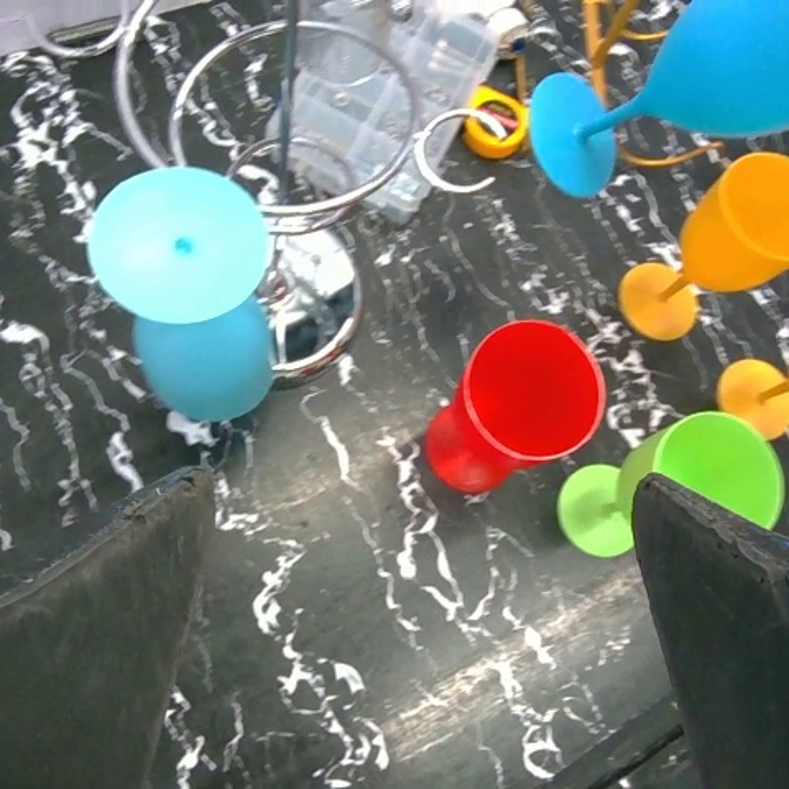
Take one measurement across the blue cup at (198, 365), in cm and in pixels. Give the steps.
Physical span ≈ 7.3 cm
Edges: (144, 376), (272, 352)
Span in the image = √((272 - 144)² + (376 - 352)²) = 130 px
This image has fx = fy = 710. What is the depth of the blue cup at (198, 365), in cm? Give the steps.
Depth = focal length · physical span / span in the image = 710 · 7.3 / 130 = 39.9 cm
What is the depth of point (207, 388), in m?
0.407
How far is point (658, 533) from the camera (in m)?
0.134
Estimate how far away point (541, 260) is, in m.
0.627
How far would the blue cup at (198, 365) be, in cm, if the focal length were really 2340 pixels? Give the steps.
Depth = focal length · physical span / span in the image = 2340 · 7.3 / 130 = 131.4 cm
